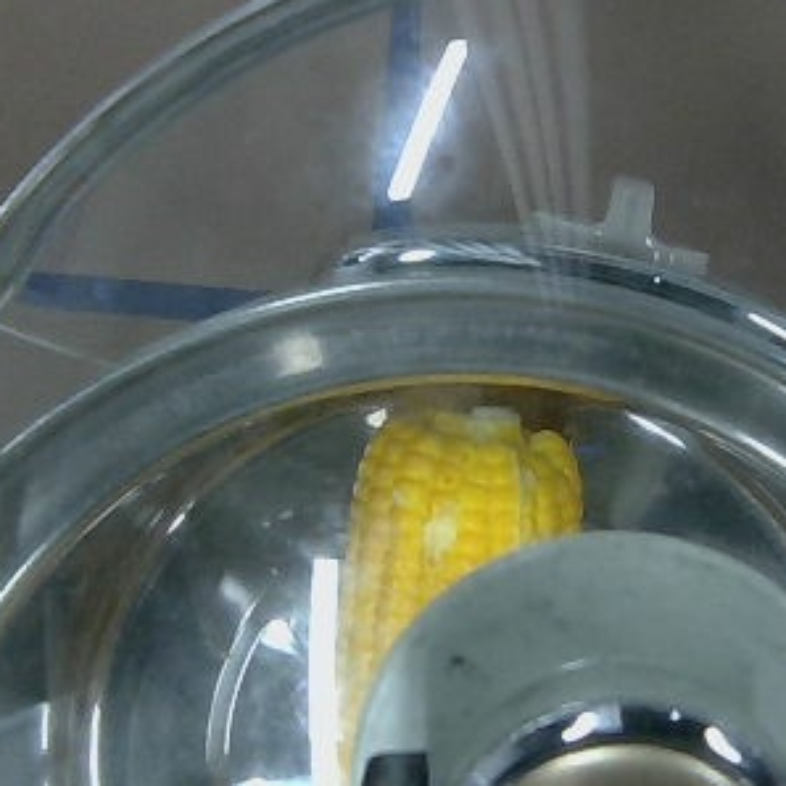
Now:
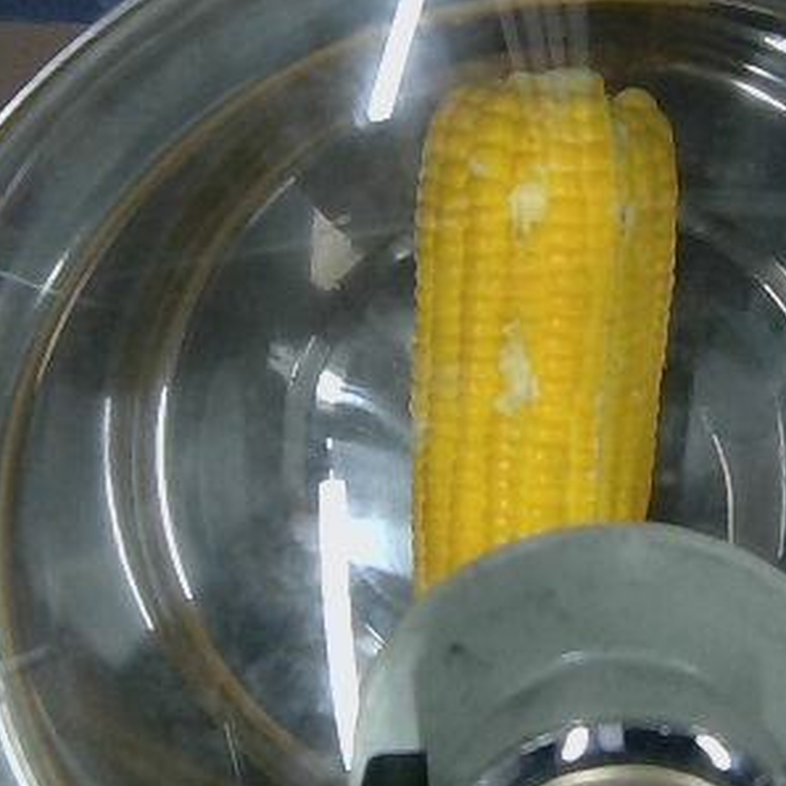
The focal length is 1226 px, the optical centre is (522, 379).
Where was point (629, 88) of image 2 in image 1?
[543, 430]
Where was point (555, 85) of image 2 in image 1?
[476, 428]
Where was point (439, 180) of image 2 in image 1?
[367, 503]
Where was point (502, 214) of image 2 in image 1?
[417, 542]
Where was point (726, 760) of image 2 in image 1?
moved
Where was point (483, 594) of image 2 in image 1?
moved
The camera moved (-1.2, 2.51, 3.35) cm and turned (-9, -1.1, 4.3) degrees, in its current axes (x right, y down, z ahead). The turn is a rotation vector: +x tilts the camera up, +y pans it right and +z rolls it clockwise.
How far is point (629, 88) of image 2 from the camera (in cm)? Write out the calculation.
In image 1: (543, 430)
Lens distortion: small
Without the rotation = (543, 430) rotated by (9, 1.1, -4.3) degrees = (563, 234)
Disparity in y = 234 - 88 = 146 px
Pixels from centre = 234 - 379 = -145 px
Depth = (focal length · move down - pixels from centre · move ahead) / disparity = (1226 · 2.51 - (-145) · 3.35) / 146 = (3077.26 - (-485.75)) / 146 = 3563.01 / 146 = 24.4 cm
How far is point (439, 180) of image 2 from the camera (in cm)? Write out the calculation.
In image 1: (367, 503)
Lens distortion: small
Without the rotation = (367, 503) rotated by (9, 1.1, -4.3) degrees = (394, 320)
Disparity in y = 320 - 180 = 140 px
Pixels from centre = 320 - 379 = -59 px
Depth = (focal length · move down - pixels from centre · move ahead) / disparity = (1226 · 2.51 - (-59) · 3.35) / 140 = (3077.26 - (-197.65)) / 140 = 3274.91 / 140 = 23.4 cm
